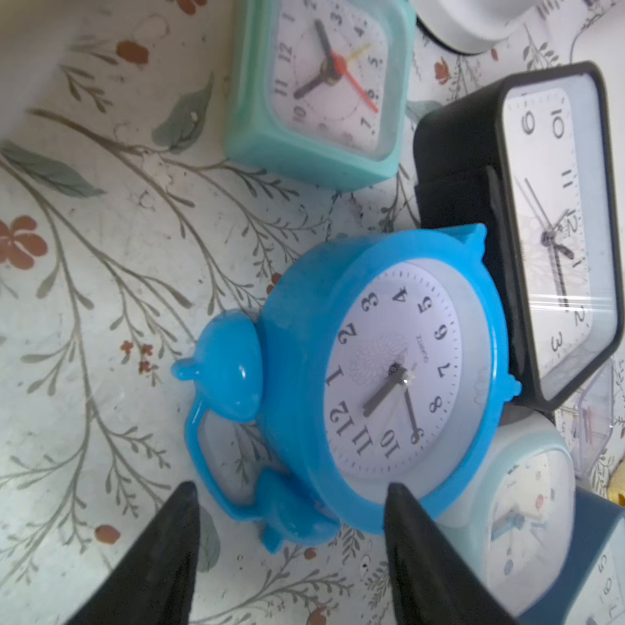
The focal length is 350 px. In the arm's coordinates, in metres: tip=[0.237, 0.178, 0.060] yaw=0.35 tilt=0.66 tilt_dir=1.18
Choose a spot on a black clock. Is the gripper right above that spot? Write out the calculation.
Black clock: pixel (554, 217)
Where the gripper would land: (237, 442)
Offset right in the image ~ 0.162 m
Offset up in the image ~ 0.096 m
Image right, in the arm's axes = (cos(yaw), sin(yaw)) = (cos(0.35), sin(0.35)) = (0.939, 0.343)
Image up, in the arm's axes = (-sin(yaw), cos(yaw)) = (-0.343, 0.939)
Move = offset right * image right + offset up * image up = 0.162 * (0.939, 0.343) + 0.096 * (-0.343, 0.939) = (0.119, 0.146) m
New position = tip + move = (0.237, 0.178) + (0.119, 0.146) = (0.356, 0.324) m
Distance to move = sqrt(0.119**2 + 0.146**2) = 0.188 m
Lined up (within 0.02 m)? 0.188 >= 0.02, so no
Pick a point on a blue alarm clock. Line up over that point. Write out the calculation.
Blue alarm clock: pixel (387, 373)
Where the gripper would land: (237, 442)
Offset right in the image ~ 0.050 m
Offset up in the image ~ 0.027 m
Image right, in the arm's axes = (cos(yaw), sin(yaw)) = (cos(0.35), sin(0.35)) = (0.939, 0.343)
Image up, in the arm's axes = (-sin(yaw), cos(yaw)) = (-0.343, 0.939)
Move = offset right * image right + offset up * image up = 0.050 * (0.939, 0.343) + 0.027 * (-0.343, 0.939) = (0.038, 0.043) m
New position = tip + move = (0.237, 0.178) + (0.038, 0.043) = (0.275, 0.221) m
Distance to move = sqrt(0.038**2 + 0.043**2) = 0.057 m
Lined up already (within 0.02 m)? 0.057 >= 0.02, so no
